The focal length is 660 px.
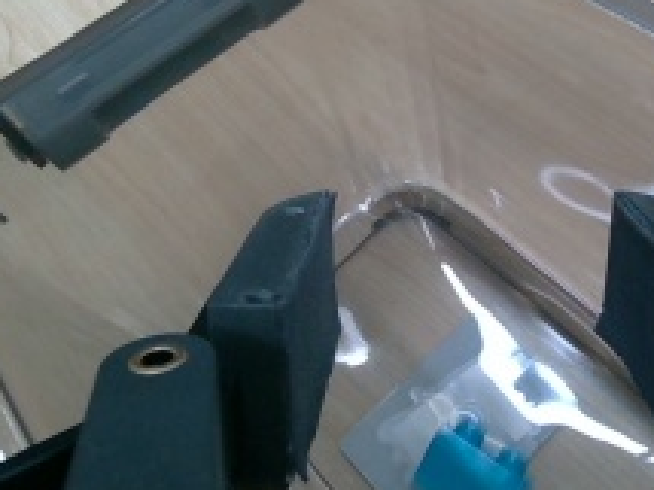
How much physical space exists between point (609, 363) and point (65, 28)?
1.136 feet

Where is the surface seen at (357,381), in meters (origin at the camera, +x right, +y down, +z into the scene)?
(0.012, 0.050, 0.249)

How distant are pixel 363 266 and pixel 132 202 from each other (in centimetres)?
9.5

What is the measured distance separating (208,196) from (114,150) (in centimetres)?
4.2

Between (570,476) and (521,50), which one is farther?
(570,476)

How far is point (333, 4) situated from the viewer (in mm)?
213

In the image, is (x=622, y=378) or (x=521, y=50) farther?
(x=622, y=378)

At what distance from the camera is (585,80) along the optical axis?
16.7 cm

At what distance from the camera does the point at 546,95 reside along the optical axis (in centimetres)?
18.4

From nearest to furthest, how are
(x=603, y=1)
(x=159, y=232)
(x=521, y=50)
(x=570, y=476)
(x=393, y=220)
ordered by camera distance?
(x=603, y=1) < (x=521, y=50) < (x=570, y=476) < (x=159, y=232) < (x=393, y=220)

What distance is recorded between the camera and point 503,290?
251mm

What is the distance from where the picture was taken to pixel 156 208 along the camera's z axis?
0.751ft

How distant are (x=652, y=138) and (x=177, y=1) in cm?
13.6

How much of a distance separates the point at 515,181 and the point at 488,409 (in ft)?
0.268

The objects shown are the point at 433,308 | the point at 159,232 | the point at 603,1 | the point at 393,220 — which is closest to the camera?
the point at 603,1

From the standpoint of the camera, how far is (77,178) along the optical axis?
202 millimetres

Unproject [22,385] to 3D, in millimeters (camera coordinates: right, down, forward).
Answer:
(-60, 28, 143)

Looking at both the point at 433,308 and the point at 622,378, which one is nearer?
the point at 622,378

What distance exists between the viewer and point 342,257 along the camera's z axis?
0.909 feet

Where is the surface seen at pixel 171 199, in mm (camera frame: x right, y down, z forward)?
(-51, -16, 230)

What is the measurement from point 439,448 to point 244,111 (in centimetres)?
12.9

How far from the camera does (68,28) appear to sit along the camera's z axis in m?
0.397

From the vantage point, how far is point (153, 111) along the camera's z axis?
205 millimetres
